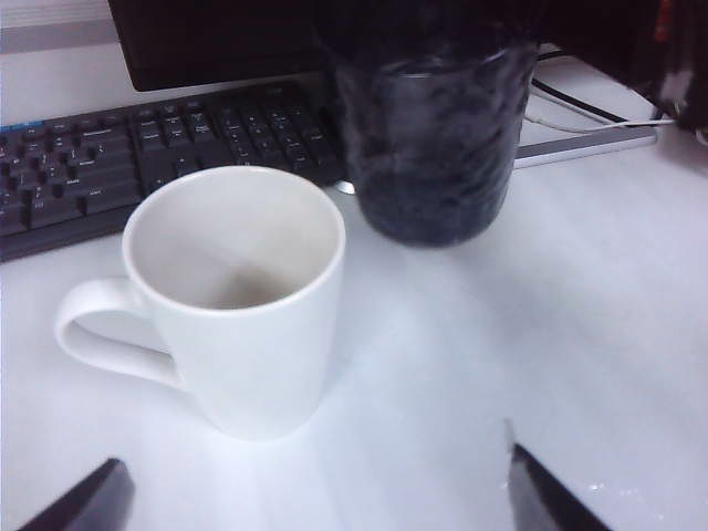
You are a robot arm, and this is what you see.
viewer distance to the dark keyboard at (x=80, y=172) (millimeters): 360
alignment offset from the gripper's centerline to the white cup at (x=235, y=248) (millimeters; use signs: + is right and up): -56, -33
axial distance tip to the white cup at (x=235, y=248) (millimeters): 157
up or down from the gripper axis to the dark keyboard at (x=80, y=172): down
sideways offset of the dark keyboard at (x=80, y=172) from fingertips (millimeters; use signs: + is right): -195
